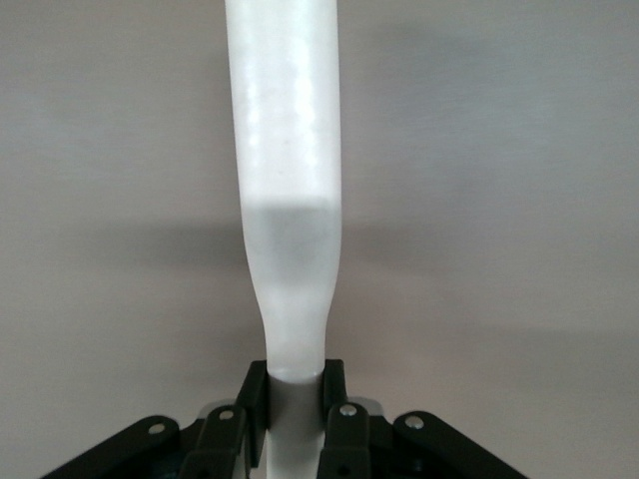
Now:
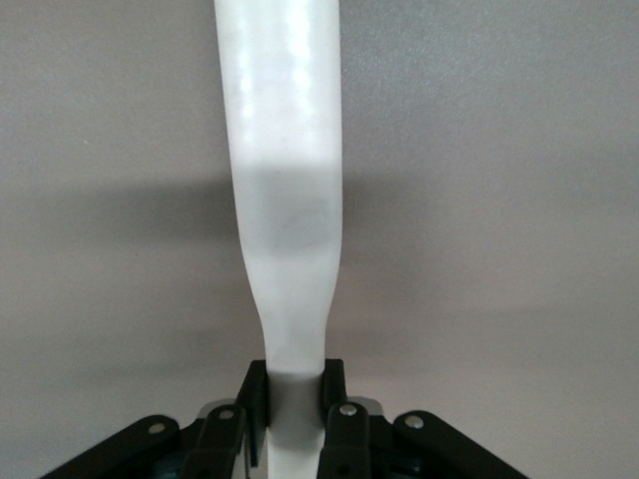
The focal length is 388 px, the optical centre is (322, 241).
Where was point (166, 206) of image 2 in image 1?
[431, 272]
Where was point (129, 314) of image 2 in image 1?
[378, 354]
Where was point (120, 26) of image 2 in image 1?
[429, 142]
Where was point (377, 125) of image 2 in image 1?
[614, 227]
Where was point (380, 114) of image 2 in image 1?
[617, 220]
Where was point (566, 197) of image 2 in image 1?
out of view
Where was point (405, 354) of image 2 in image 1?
[608, 412]
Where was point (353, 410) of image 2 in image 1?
on the gripper
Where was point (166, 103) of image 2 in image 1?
[450, 197]
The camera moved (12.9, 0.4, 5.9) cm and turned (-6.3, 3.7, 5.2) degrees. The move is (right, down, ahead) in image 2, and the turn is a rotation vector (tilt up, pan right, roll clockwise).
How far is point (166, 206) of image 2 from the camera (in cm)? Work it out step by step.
Same point in image 1: (431, 272)
Lens distortion: small
With the camera's turn undone = (431, 272) rotated by (6.3, -3.7, -5.2) degrees = (405, 220)
Parallax in x = 405 - 166 = 239 px
Pixels from centre = 405 - 322 = 83 px
Depth = (focal length * move right - pixels from centre * move ahead) / parallax = (388 * 12.9 - 83 * 5.9) / 239 = (5005.2 - 489.7) / 239 = 4515.5 / 239 = 18.9 cm
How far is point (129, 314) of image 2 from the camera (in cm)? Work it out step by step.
Same point in image 1: (378, 354)
Lens distortion: small
With the camera's turn undone = (378, 354) rotated by (6.3, -3.7, -5.2) degrees = (359, 304)
Parallax in x = 359 - 129 = 230 px
Pixels from centre = 359 - 322 = 37 px
Depth = (focal length * move right - pixels from centre * move ahead) / parallax = (388 * 12.9 - 37 * 5.9) / 230 = (5005.2 - 218.3) / 230 = 4786.9 / 230 = 20.8 cm
